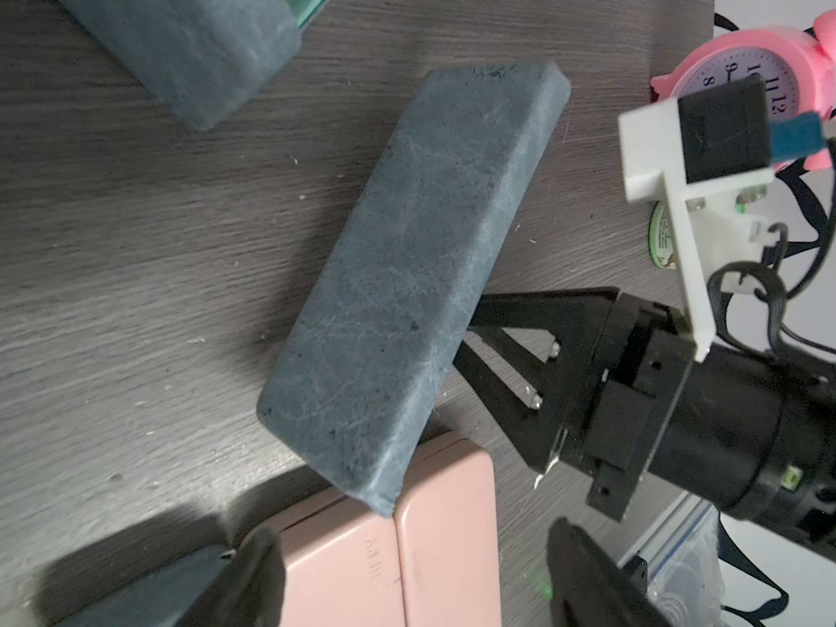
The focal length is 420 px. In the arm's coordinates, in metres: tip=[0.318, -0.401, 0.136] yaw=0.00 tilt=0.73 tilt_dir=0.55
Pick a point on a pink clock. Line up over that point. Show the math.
Pink clock: pixel (797, 63)
Spot straight below the gripper: (313, 472)
Error right in the picture ≈ 0.327 m
Error up in the picture ≈ 0.186 m
Picture right, in the arm's axes = (cos(yaw), sin(yaw)) = (cos(0.00), sin(0.00)) = (1.000, 0.000)
Picture up, in the arm's axes = (-sin(yaw), cos(yaw)) = (0.000, 1.000)
Move = error right × picture right + error up × picture up = 0.327 × (1.000, 0.000) + 0.186 × (0.000, 1.000) = (0.327, 0.186) m
Goal = tip + move = (0.318, -0.401) + (0.327, 0.186) = (0.645, -0.215) m
Length of the move = √(0.327² + 0.186²) = 0.376 m
Lined up to begin with (within 0.02 m)? 0.376 ≥ 0.02, so no
